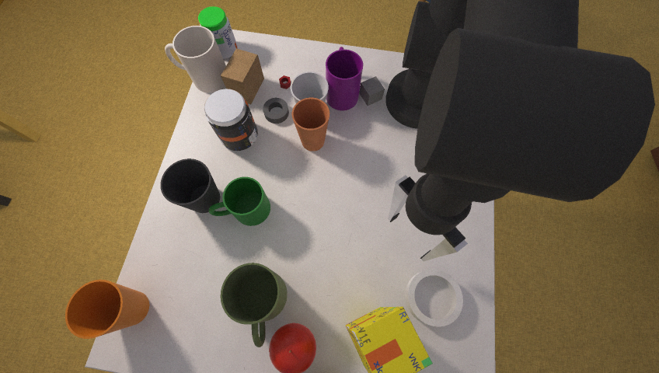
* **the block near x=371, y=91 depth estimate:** 728 mm.
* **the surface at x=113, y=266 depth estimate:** 1415 mm.
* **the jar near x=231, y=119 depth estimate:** 613 mm.
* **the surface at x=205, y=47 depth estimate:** 744 mm.
